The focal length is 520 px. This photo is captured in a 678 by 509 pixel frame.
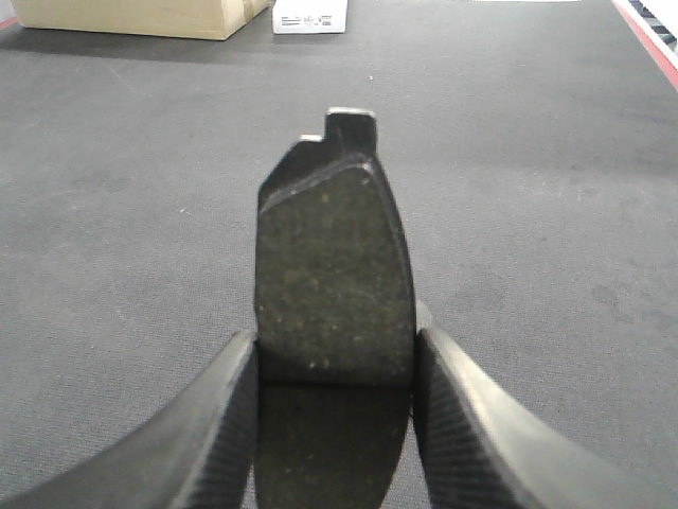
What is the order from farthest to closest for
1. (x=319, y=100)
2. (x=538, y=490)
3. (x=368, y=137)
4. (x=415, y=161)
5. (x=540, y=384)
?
(x=319, y=100)
(x=415, y=161)
(x=540, y=384)
(x=368, y=137)
(x=538, y=490)

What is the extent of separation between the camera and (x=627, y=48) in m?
0.917

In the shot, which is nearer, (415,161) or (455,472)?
(455,472)

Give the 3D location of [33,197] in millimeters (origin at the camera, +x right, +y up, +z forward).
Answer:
(-346, 46, 600)

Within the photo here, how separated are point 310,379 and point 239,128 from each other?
2.051 ft

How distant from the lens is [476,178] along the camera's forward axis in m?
0.609

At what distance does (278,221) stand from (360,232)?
20 mm

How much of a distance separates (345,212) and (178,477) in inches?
2.94

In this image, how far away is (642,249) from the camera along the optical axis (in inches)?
19.90

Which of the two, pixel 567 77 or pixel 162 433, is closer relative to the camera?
pixel 162 433

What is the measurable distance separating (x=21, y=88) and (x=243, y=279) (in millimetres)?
624

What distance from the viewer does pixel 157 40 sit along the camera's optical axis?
1017 mm

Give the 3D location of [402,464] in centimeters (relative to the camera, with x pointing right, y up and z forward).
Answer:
(4.1, -14.8, 34.4)

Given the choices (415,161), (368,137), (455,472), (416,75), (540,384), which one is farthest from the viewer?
(416,75)

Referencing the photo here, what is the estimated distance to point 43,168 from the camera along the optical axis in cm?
65.0

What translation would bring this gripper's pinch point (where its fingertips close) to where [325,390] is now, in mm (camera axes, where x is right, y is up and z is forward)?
(-3, -10, 18)

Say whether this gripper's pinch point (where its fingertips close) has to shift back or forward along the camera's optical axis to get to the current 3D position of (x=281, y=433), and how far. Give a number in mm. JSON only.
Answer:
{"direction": "forward", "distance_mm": 19}

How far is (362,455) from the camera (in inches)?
5.61

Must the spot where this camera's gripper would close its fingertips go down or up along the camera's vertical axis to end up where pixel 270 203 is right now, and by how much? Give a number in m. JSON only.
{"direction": "up", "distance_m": 0.038}

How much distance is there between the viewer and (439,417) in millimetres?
101

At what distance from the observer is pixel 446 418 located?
96 mm

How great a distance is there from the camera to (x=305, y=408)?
0.455 ft

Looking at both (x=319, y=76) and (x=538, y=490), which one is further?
(x=319, y=76)

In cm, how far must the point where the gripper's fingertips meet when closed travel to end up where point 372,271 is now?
2.5

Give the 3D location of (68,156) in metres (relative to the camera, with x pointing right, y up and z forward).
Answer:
(-0.343, 0.104, 0.672)

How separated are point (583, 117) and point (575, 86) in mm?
108

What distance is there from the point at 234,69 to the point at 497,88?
431mm
